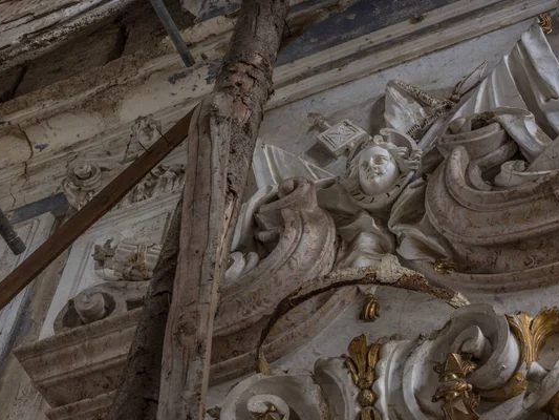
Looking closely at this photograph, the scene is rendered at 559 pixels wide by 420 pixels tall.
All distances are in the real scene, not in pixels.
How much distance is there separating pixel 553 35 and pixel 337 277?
178 cm

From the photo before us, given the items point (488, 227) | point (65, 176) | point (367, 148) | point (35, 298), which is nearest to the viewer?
point (488, 227)

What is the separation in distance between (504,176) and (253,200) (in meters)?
0.83

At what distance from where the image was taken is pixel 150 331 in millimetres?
1653

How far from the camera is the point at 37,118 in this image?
4603 mm

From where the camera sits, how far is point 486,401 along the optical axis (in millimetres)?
2011

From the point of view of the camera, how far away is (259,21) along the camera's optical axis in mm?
2667

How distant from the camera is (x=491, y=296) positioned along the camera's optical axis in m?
2.41

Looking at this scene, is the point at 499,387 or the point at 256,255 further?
the point at 256,255

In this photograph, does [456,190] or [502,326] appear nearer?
[502,326]

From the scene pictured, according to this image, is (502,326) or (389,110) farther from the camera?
(389,110)

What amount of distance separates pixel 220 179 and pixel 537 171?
1.09 metres

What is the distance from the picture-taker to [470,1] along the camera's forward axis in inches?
158

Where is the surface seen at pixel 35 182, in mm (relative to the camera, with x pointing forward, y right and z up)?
(4428, -1172, 133)

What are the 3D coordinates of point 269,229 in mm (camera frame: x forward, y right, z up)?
(2871, -33, -60)

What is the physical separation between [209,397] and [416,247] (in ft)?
2.35

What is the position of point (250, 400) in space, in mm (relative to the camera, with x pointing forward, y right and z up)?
(2132, -68, -438)

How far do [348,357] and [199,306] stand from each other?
0.76 m

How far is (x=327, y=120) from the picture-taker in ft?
12.4

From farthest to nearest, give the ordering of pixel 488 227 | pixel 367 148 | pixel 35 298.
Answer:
pixel 35 298
pixel 367 148
pixel 488 227

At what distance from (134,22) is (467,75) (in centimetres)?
254

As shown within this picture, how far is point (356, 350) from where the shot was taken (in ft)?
7.39

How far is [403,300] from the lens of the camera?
2.49m
